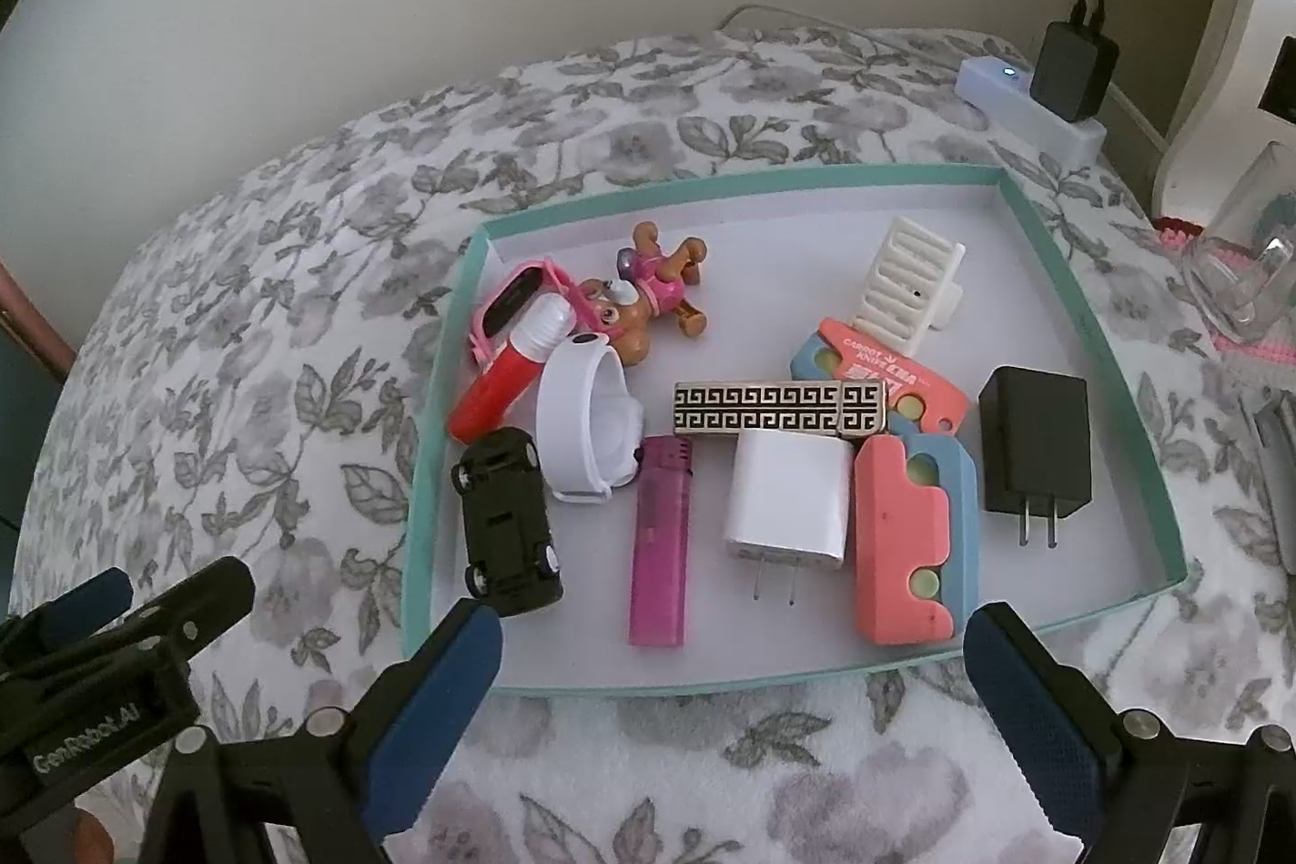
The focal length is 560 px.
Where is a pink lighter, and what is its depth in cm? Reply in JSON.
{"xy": [664, 482], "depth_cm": 21.2}
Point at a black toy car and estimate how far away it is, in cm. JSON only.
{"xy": [513, 568], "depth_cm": 18.5}
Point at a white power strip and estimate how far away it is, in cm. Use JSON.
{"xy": [998, 87], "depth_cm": 31.3}
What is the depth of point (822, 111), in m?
0.340
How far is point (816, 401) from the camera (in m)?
0.198
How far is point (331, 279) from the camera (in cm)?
31.5
